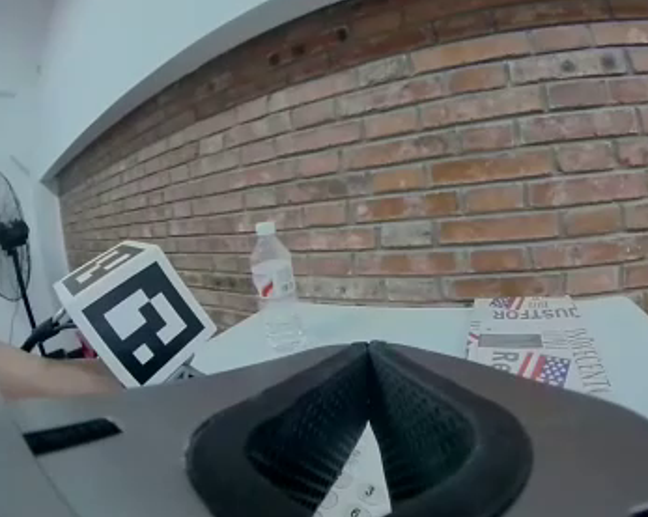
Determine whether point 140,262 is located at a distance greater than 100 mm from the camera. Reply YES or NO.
YES
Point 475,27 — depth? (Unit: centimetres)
Close to 37.8 cm.
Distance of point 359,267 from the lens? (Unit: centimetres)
The camera is 63.5 cm from point 359,267.
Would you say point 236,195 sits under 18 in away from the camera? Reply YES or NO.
NO
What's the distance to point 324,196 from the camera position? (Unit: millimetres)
Depth: 636 mm.
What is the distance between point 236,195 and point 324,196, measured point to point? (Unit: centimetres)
About 28.4 cm.
